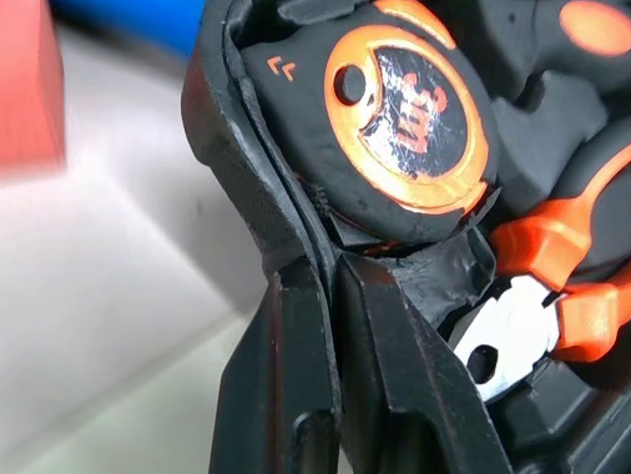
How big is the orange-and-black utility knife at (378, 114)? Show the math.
Physical size ≈ 5.1 cm
Edges: (342, 19), (427, 241)
Size in the image = sqrt((427 - 342)^2 + (241 - 19)^2) = 238 px
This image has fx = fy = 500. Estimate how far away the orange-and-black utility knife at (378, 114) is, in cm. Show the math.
Depth = focal length * physical size / size in the image = 500 * 5.1 / 238 = 10.7 cm
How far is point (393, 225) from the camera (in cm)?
9.9
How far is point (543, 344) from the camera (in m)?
0.12
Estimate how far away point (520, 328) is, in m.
0.12
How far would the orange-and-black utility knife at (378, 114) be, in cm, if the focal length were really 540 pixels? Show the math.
Depth = focal length * physical size / size in the image = 540 * 5.1 / 238 = 11.6 cm
